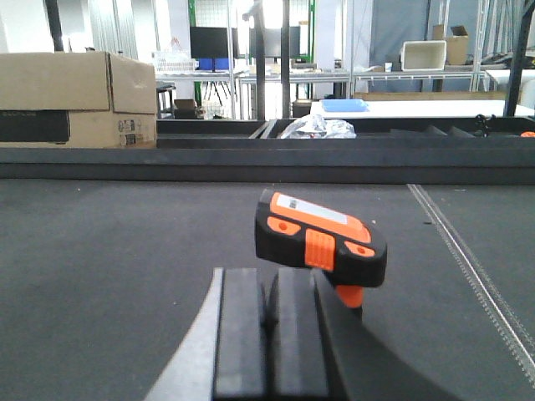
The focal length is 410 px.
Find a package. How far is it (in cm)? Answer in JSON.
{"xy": [92, 99], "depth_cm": 96.9}
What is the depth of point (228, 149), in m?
0.943
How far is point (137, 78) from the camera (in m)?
1.091
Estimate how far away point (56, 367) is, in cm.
41.5
